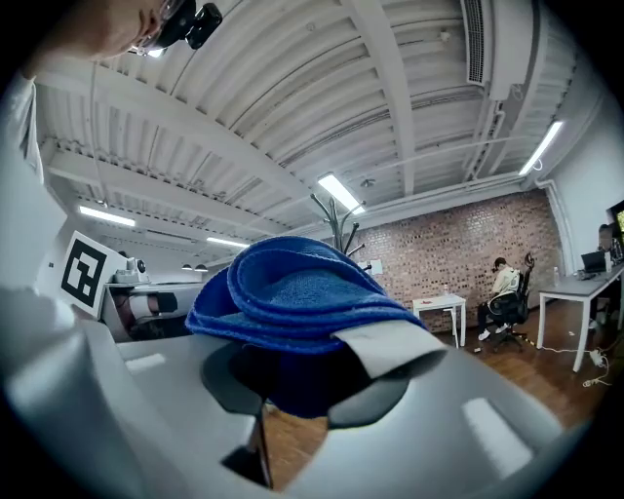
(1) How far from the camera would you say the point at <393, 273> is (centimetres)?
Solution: Around 246.0 centimetres.
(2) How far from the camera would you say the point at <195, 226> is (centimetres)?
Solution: Around 344.3 centimetres.
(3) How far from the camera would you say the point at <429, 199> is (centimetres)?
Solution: Around 199.7 centimetres.
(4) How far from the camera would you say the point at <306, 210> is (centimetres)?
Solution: Around 318.2 centimetres.
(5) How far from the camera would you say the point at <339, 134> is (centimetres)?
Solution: Around 142.1 centimetres.
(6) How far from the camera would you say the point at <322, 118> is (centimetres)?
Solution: Around 121.4 centimetres.
